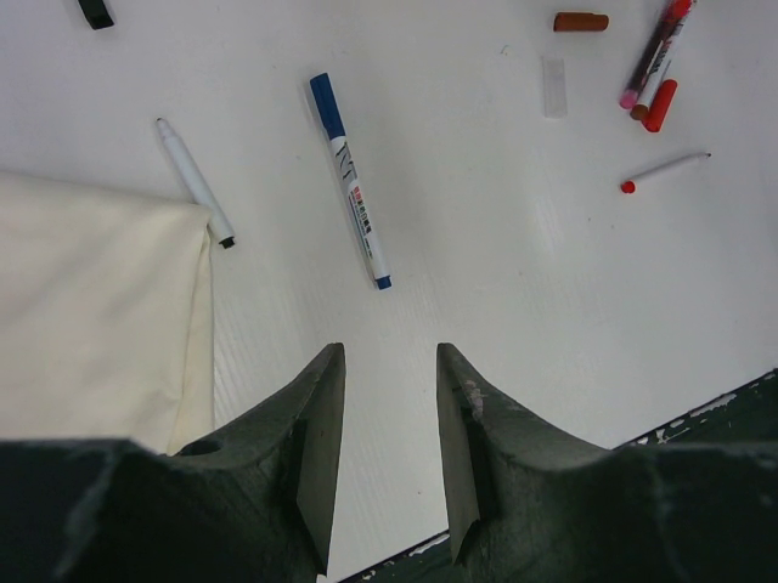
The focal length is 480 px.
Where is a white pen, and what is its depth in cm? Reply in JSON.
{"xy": [187, 169], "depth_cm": 27.5}
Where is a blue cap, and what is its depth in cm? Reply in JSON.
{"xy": [320, 84], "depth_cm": 29.1}
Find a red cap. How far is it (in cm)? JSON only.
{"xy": [663, 100], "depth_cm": 35.8}
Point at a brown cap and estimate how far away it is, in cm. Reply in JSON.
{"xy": [568, 21], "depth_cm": 33.7}
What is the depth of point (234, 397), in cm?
28.8
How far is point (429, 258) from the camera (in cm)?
32.0
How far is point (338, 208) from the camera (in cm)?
30.4
